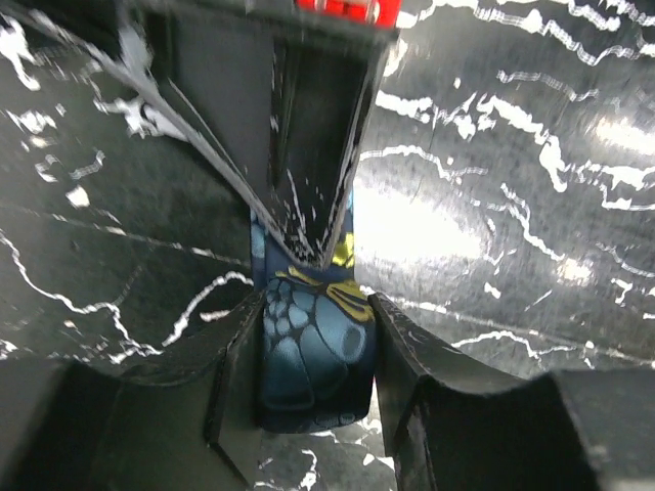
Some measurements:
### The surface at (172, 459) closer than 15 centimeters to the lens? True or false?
true

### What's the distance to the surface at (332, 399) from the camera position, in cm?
about 11.0 centimeters

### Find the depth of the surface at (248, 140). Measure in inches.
about 4.5 inches

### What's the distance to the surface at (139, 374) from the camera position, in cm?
about 6.9 centimeters

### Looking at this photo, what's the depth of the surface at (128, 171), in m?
about 0.145 meters

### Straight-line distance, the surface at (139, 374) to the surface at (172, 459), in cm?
about 1.6 centimeters

